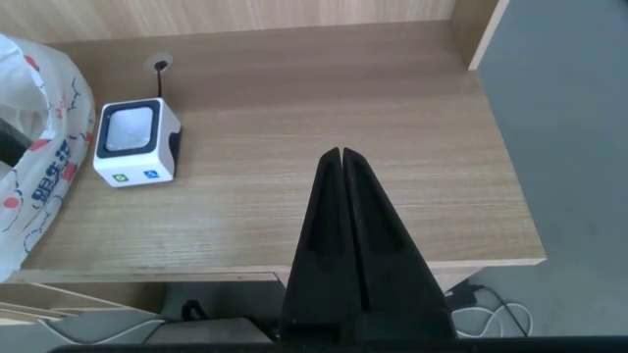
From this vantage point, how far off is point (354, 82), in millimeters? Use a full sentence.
Measured from the camera, point (354, 82) is 540 mm away.
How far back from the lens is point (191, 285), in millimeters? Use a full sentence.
The distance from the camera to point (191, 285) is 1097 mm.
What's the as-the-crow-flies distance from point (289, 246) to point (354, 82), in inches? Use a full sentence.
The distance separating point (289, 246) and point (354, 82) is roughly 11.7 in.
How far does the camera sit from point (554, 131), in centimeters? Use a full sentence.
From where the picture was taken, point (554, 131) is about 131.0 cm away.
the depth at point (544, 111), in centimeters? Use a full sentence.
From where the picture was taken, point (544, 111) is about 136.5 cm away.
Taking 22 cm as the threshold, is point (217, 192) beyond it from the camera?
Yes.
